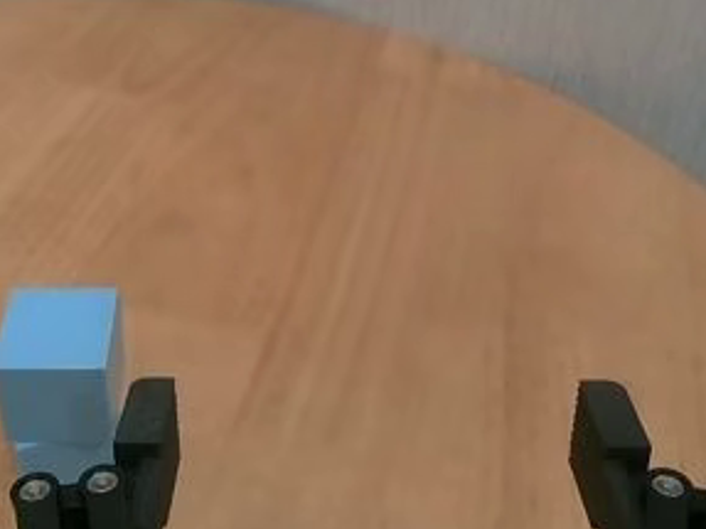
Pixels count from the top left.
How far from the camera would you say the spot at (667, 360) is?
A: 7.6 in
B: 14.1 in
=> B
How far from the camera would you say the spot at (293, 515) is?
A: 11.7 in
B: 23.8 in
=> A
How far from the camera would you say the spot at (461, 230) is?
A: 8.8 in
B: 52.0 in
C: 15.9 in
D: 28.8 in
=> C
How far from the camera would you say the spot at (630, 481) is?
A: 5.9 in
B: 9.7 in
C: 3.6 in
D: 16.0 in
=> A
